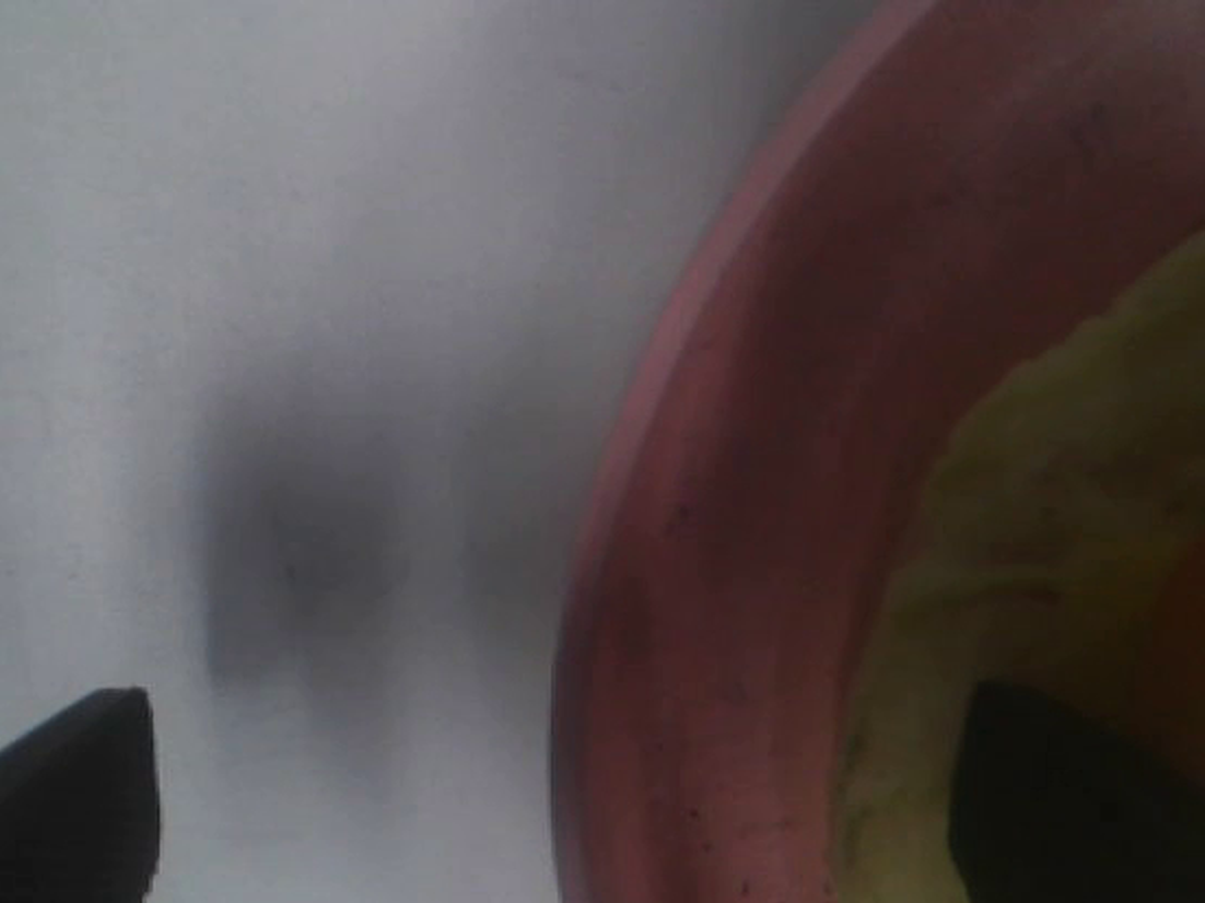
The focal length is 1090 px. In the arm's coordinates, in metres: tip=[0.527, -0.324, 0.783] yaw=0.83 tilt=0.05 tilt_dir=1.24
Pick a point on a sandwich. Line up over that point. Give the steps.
Sandwich: pixel (1039, 503)
Where the gripper would land: (544, 648)
Error right in the picture ≈ 0.052 m
Error up in the picture ≈ 0.029 m
Picture right, in the arm's axes = (cos(yaw), sin(yaw)) = (cos(0.83), sin(0.83)) = (0.675, 0.738)
Picture up, in the arm's axes = (-sin(yaw), cos(yaw)) = (-0.738, 0.675)
Move = error right × picture right + error up × picture up = 0.052 × (0.675, 0.738) + 0.029 × (-0.738, 0.675) = (0.014, 0.058) m
New position = tip + move = (0.527, -0.324) + (0.014, 0.058) = (0.541, -0.266) m
Distance to move = √(0.014² + 0.058²) = 0.060 m
Lined up before moving (within 0.02 m)? 0.060 ≥ 0.02, so no
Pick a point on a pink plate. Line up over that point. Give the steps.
Pink plate: pixel (735, 654)
Where the gripper would land: (544, 648)
Error right in the picture ≈ 0.022 m
Error up in the picture ≈ 0.009 m
Picture right, in the arm's axes = (cos(yaw), sin(yaw)) = (cos(0.83), sin(0.83)) = (0.675, 0.738)
Picture up, in the arm's axes = (-sin(yaw), cos(yaw)) = (-0.738, 0.675)
Move = error right × picture right + error up × picture up = 0.022 × (0.675, 0.738) + 0.009 × (-0.738, 0.675) = (0.008, 0.022) m
New position = tip + move = (0.527, -0.324) + (0.008, 0.022) = (0.535, -0.302) m
Distance to move = √(0.008² + 0.022²) = 0.023 m
Lined up before moving (within 0.02 m)? 0.023 ≥ 0.02, so no
